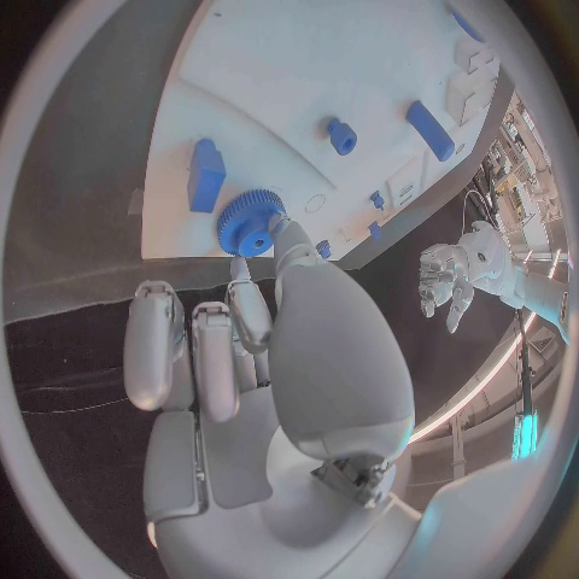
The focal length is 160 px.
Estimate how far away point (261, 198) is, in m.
0.109
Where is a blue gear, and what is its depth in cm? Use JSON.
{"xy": [251, 222], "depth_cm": 11.6}
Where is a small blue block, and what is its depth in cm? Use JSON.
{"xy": [205, 175], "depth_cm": 5.7}
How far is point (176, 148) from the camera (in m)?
0.060
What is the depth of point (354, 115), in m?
0.068
